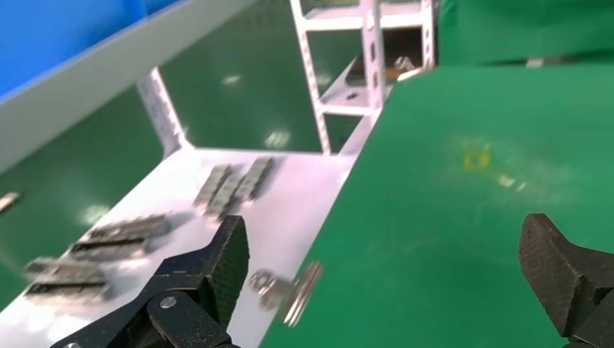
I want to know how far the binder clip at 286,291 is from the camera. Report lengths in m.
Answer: 0.433 m
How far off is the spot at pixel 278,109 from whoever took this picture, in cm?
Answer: 260.8 cm
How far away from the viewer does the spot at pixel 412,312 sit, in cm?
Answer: 38.5 cm
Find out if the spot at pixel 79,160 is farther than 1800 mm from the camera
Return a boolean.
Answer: True
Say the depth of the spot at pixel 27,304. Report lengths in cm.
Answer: 64.1 cm
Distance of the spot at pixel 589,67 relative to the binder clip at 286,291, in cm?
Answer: 61.9 cm
